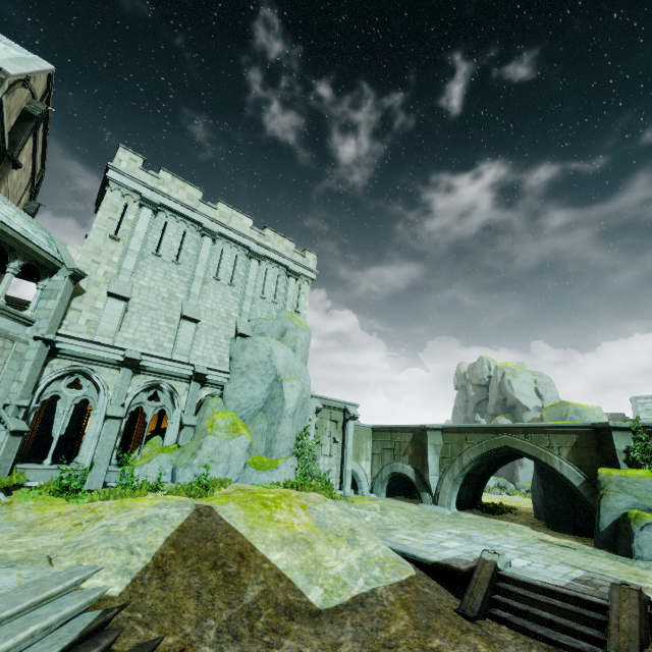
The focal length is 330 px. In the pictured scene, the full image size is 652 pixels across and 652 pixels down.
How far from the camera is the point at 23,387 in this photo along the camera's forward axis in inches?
481

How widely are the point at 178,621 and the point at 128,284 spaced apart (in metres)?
14.2

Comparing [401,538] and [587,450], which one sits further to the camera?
[587,450]

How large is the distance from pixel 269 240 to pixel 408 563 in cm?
1950

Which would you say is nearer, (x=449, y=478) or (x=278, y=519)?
(x=278, y=519)

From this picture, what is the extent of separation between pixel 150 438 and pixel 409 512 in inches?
549

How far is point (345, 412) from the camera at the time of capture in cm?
2306

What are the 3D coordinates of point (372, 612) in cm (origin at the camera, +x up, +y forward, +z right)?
(-677, 769, 109)

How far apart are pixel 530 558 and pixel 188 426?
47.7 ft

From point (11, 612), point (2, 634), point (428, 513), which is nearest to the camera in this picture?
point (2, 634)

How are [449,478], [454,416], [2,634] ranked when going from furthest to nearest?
[454,416], [449,478], [2,634]

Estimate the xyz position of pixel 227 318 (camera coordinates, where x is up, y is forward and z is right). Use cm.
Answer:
(45, 1933, -583)

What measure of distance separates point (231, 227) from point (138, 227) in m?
5.45

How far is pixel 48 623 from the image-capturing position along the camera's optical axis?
5078 mm

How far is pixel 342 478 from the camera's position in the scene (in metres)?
21.5

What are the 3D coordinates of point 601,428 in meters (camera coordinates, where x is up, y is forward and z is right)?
(-4.69, 14.92, 12.61)

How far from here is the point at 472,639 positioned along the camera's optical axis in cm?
710

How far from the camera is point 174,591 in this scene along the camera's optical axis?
6965 mm

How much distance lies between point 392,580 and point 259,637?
4.19 metres

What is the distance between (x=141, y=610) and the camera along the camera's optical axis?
6156mm

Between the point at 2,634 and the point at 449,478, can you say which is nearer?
the point at 2,634

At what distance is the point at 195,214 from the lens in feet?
63.7

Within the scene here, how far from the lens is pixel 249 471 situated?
600 inches
